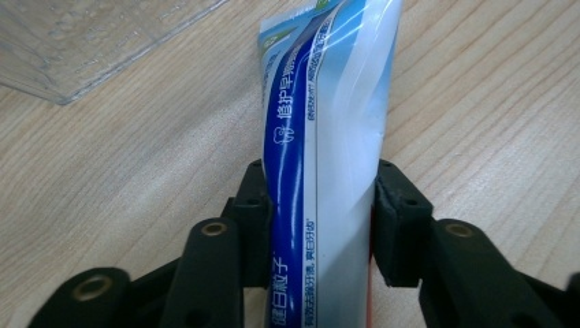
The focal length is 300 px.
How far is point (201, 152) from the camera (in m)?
0.12
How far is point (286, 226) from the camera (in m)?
0.07
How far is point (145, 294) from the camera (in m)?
0.06
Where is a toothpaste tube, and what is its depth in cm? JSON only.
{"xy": [327, 43], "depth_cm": 7.4}
